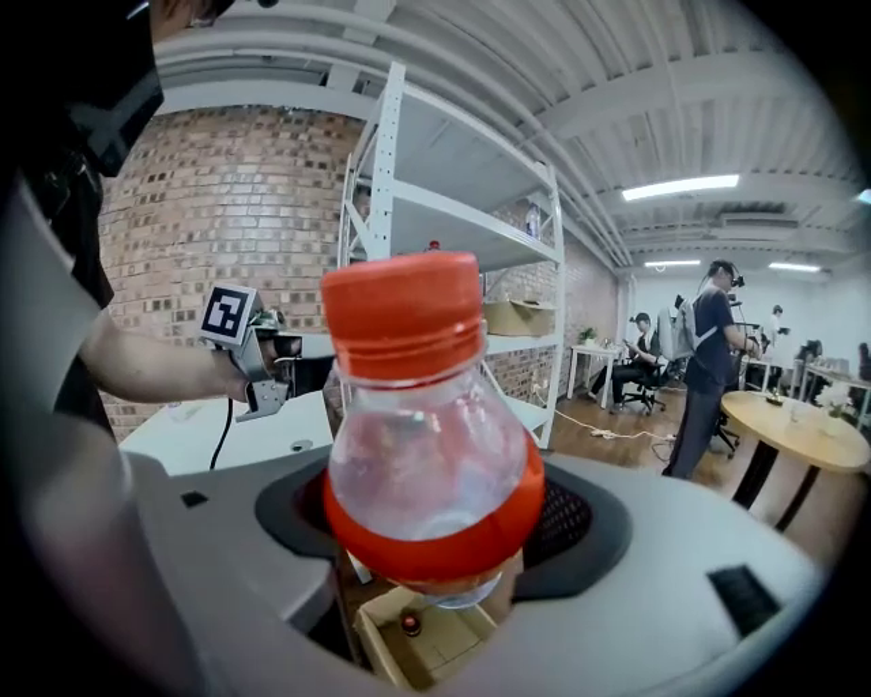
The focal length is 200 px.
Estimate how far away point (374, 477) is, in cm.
6.7
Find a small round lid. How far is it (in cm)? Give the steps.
Position in the image: (403, 317)
Edges: (397, 258), (414, 378)
Size in pixels = sqrt((414 - 397)^2 + (378 - 258)^2) = 121 px
True size: about 3.8 cm
Distance = focal length * true size / size in pixels = 200 * 3.8 / 121 = 6.3 cm
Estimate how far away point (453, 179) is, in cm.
95.4
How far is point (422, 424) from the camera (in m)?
0.067
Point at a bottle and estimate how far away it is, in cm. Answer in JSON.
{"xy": [433, 490], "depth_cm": 6.3}
